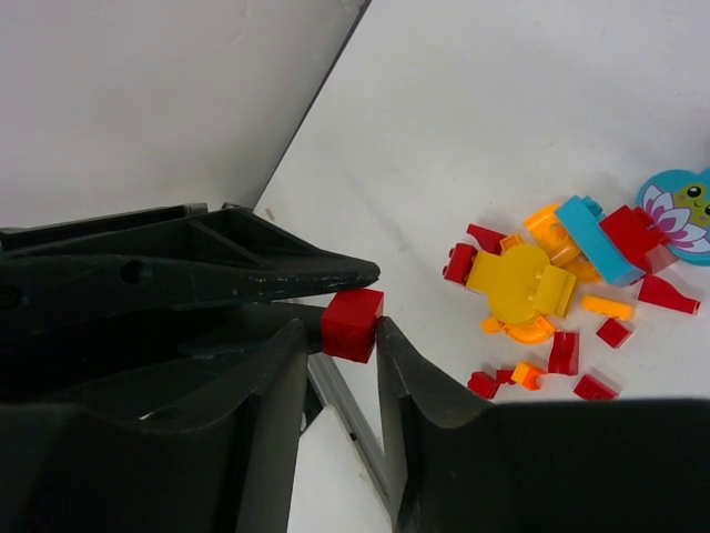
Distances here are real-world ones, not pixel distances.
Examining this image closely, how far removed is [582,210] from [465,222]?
13.1 centimetres

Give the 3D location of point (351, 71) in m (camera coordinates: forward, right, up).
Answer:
(0.568, -0.008, 0.257)

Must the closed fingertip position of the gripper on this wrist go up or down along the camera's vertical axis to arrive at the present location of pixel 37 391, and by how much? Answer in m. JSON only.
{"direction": "down", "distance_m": 0.019}

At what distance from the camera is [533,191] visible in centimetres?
37.2

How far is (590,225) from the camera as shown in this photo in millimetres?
291

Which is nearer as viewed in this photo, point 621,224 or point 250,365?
point 250,365

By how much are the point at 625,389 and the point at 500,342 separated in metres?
0.10

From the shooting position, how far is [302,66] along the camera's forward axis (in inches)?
26.06

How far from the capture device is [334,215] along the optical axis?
1.821ft

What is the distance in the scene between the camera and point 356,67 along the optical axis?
0.56m

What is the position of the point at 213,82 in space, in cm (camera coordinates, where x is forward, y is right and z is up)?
(61.2, -20.2, 26.3)

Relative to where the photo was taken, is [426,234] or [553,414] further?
[426,234]

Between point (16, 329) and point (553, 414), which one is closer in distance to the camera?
point (553, 414)

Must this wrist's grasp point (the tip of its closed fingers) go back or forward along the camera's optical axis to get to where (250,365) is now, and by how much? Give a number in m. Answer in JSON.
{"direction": "back", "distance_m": 0.049}

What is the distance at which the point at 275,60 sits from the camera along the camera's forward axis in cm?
63.5

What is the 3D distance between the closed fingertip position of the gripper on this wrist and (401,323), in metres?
0.31

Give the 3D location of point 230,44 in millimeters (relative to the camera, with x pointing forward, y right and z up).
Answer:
(589, -172, 304)

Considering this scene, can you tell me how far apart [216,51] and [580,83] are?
18.14 inches

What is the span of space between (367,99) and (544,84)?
0.739 ft

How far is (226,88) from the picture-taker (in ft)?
2.06

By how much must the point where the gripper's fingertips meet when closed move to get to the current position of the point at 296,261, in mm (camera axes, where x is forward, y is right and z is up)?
(15, -17, 22)

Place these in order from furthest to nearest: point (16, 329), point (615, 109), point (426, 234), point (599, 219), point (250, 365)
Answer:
point (426, 234)
point (615, 109)
point (599, 219)
point (16, 329)
point (250, 365)

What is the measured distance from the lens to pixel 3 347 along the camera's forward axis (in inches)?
5.19

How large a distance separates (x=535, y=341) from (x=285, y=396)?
0.30 metres

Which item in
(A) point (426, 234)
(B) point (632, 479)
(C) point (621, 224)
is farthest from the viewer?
(A) point (426, 234)

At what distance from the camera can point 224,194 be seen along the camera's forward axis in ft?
2.47

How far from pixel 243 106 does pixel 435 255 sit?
407mm
